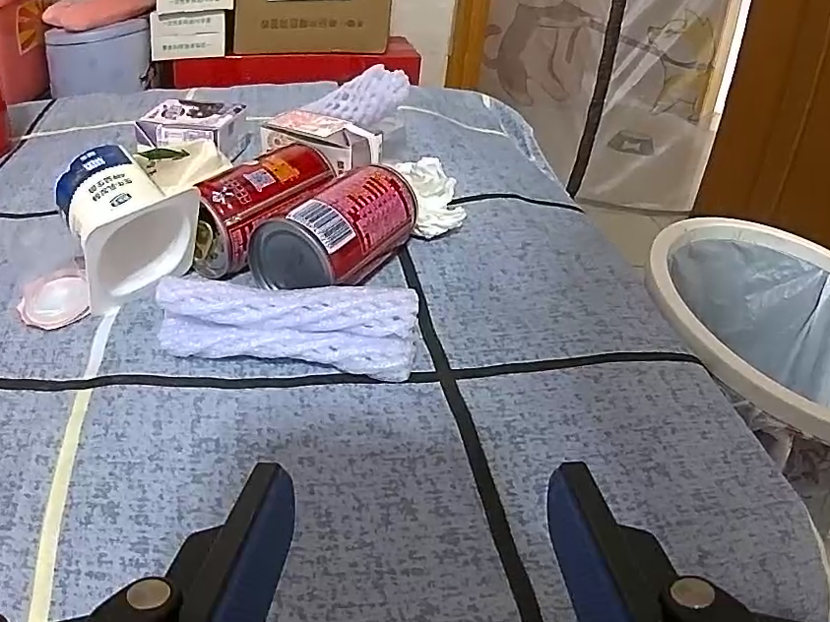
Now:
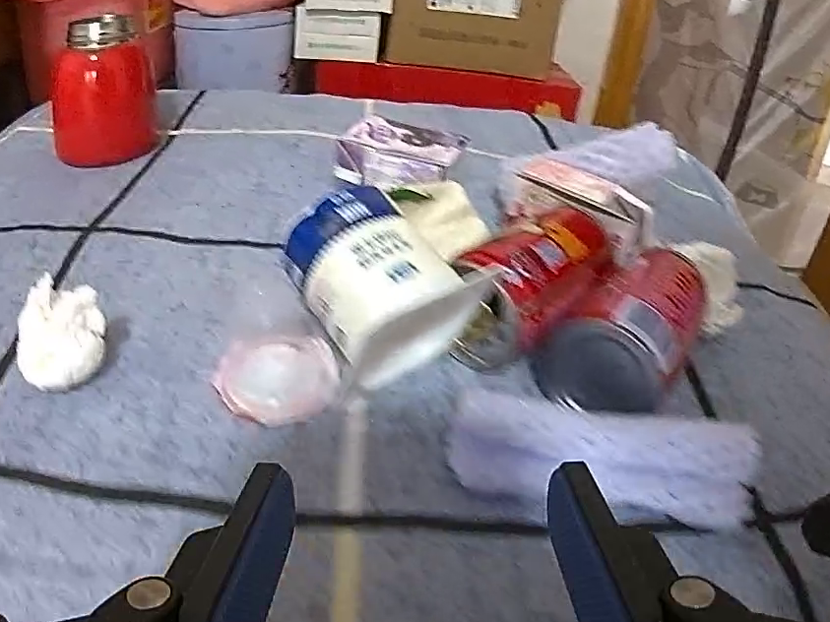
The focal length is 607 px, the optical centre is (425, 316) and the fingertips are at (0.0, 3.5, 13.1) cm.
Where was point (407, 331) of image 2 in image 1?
[139, 248]
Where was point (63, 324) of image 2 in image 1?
out of view
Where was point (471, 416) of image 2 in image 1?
[164, 298]
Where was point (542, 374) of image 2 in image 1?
[259, 273]
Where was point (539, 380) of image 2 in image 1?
[257, 278]
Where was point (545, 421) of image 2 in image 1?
[221, 296]
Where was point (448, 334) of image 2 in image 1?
[181, 251]
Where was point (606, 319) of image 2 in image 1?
[283, 217]
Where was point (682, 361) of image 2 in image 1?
[391, 255]
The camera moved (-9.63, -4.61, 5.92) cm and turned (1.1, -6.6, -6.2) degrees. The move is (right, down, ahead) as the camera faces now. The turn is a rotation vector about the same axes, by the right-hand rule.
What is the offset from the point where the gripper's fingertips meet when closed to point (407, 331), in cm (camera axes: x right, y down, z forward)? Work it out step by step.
Same point in image 1: (139, 248)
Lens distortion: too large to triangulate
Depth by eye ≈ 21.7 cm
Right of the camera = (x - centre x) × depth / focal length = (407 - 425) × 21.7 / 607 = -0.6 cm
Down from the camera = (y - centre y) × depth / focal length = (331 - 316) × 21.7 / 607 = 0.5 cm
From the fingertips = (right, down, depth) - fingertips = (-0.6, 0.5, 21.7) - (0.0, 3.5, 13.1) = (-0.6, -3.0, 8.6) cm
Would closing now pinch that exact spot? no
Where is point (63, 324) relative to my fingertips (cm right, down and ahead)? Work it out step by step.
Same point in image 1: out of view, so can't triangulate
Depth by eye ≈ 20.4 cm
Right of the camera ≈ -14.0 cm
Down from the camera ≈ 0.3 cm
From the fingertips = (right, down, depth) - fingertips = (-14.0, 0.3, 20.4) - (0.0, 3.5, 13.1) = (-14.0, -3.2, 7.3) cm
Would closing now pinch that exact spot? no
